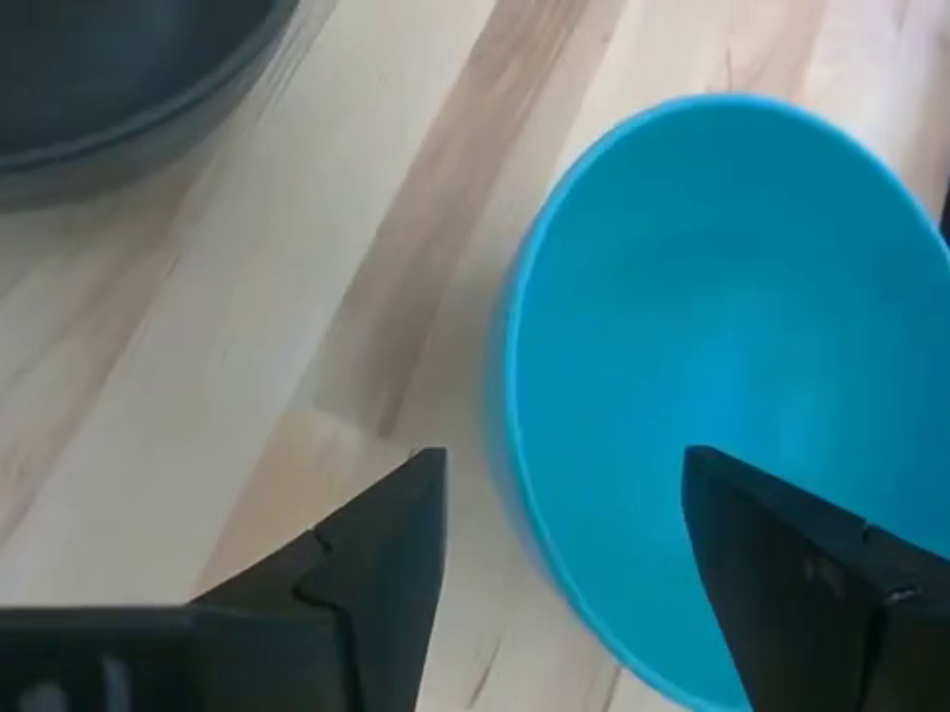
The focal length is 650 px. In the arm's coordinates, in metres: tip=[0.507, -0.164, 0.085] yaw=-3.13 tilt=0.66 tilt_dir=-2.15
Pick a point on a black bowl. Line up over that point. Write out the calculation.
Black bowl: at (42, 97)
Spot straight below the gripper: (419, 468)
Gap right in the image ≈ -0.102 m
Gap up in the image ≈ 0.089 m
Image right, in the arm's axes = (cos(yaw), sin(yaw)) = (cos(-3.13), sin(-3.13)) = (-1.000, -0.012)
Image up, in the arm's axes = (-sin(yaw), cos(yaw)) = (0.012, -1.000)
Move = gap right · image right + gap up · image up = -0.102 · (-1.000, -0.012) + 0.089 · (0.012, -1.000) = (0.103, -0.088) m
Goal = tip + move = (0.507, -0.164) + (0.103, -0.088) = (0.610, -0.252) m
Length of the move = √(0.103² + (-0.088)²) = 0.135 m
Lined up already (within 0.02 m)? 0.135 ≥ 0.02, so no
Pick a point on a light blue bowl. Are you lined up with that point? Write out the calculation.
Light blue bowl: at (737, 315)
Spot straight below the gripper: (419, 468)
Gap right in the image ≈ 0.095 m
Gap up in the image ≈ 0.049 m
Image right, in the arm's axes = (cos(yaw), sin(yaw)) = (cos(-3.13), sin(-3.13)) = (-1.000, -0.012)
Image up, in the arm's axes = (-sin(yaw), cos(yaw)) = (0.012, -1.000)
Move = gap right · image right + gap up · image up = 0.095 · (-1.000, -0.012) + 0.049 · (0.012, -1.000) = (-0.094, -0.050) m
Goal = tip + move = (0.507, -0.164) + (-0.094, -0.050) = (0.413, -0.214) m
Length of the move = √((-0.094)² + (-0.050)²) = 0.106 m
Lined up (within 0.02 m)? 0.106 ≥ 0.02, so no
